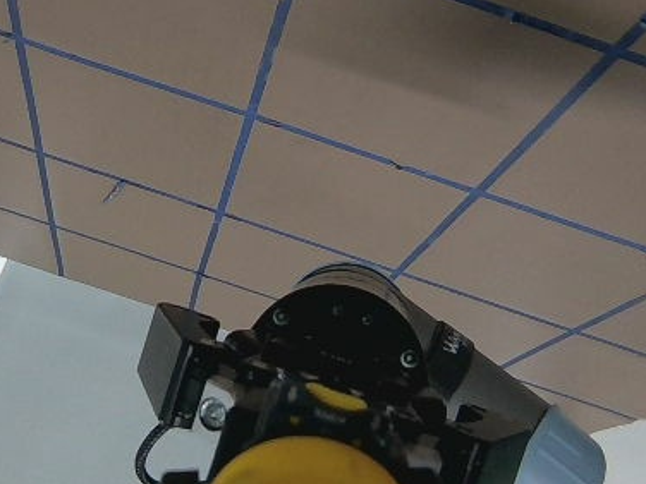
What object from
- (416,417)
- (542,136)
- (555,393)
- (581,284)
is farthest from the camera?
(555,393)

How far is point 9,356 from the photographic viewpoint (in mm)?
2397

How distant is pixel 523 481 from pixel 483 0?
336 mm

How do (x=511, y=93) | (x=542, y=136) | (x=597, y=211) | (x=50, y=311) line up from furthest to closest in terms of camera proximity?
(x=50, y=311) → (x=597, y=211) → (x=542, y=136) → (x=511, y=93)

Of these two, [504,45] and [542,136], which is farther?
[542,136]

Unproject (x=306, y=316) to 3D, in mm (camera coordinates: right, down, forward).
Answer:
(-7, 29, 309)

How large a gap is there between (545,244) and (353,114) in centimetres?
27.8

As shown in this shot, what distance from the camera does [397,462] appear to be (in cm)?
16.8

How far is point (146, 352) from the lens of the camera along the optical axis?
11.17 inches

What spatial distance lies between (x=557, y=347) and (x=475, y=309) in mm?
143

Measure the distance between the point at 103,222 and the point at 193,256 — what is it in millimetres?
139

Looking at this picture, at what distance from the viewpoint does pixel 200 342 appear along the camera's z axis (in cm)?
25.2

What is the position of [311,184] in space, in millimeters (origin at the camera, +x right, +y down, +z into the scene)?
(-13, -64, 878)

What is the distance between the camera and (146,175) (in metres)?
0.955

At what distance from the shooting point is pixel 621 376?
3.844 ft

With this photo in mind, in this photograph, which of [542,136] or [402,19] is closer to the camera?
[402,19]

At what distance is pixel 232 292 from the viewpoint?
125.1 cm

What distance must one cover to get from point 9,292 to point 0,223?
131.2cm

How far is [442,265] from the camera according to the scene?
0.987 metres

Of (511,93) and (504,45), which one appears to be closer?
(504,45)

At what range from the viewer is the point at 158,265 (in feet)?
4.026

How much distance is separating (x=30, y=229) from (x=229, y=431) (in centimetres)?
108.7

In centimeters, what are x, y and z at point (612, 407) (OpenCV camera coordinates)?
(45.3, 26.1, 130.6)
